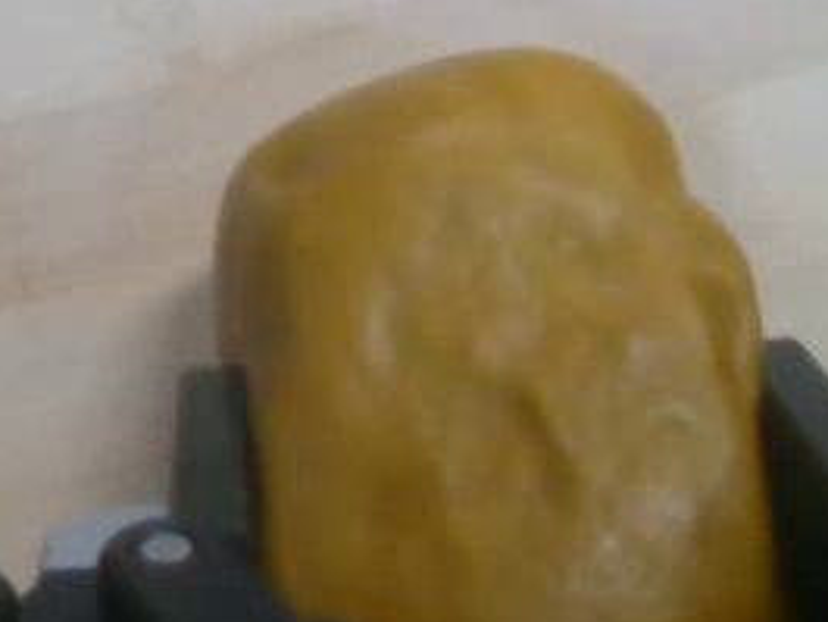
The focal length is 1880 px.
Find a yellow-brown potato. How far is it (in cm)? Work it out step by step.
Location: (492, 320)
Opposite edges: (256, 446), (757, 375)
Span in the image = √((757 − 256)² + (446 − 375)²) = 506 px
Physical span ≈ 4.3 cm
Distance from the camera = focal length × physical span ÷ span in the image = 1880 × 4.3 ÷ 506 = 16.0 cm
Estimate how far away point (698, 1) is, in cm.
24.6
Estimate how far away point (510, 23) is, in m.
0.243
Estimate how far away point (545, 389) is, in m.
0.156
